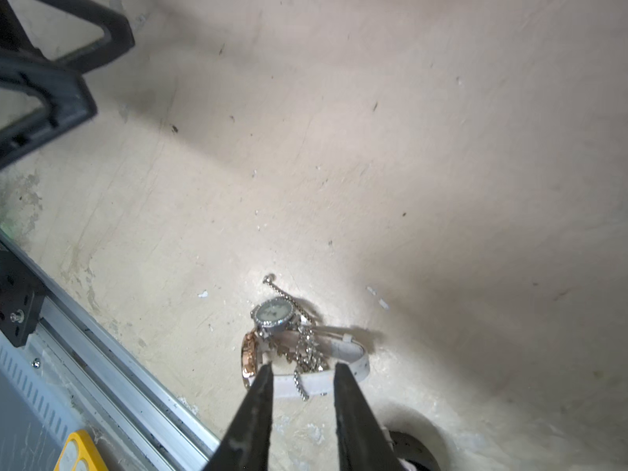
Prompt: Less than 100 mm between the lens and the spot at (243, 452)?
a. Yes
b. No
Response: a

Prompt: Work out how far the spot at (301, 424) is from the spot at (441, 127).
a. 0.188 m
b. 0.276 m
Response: a

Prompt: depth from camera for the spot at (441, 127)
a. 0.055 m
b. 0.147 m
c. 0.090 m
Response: b

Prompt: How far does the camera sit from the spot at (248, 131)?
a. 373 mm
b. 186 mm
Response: b

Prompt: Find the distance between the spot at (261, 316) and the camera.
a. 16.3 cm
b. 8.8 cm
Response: a

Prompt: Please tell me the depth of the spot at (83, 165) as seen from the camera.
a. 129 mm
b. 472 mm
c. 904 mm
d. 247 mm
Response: d

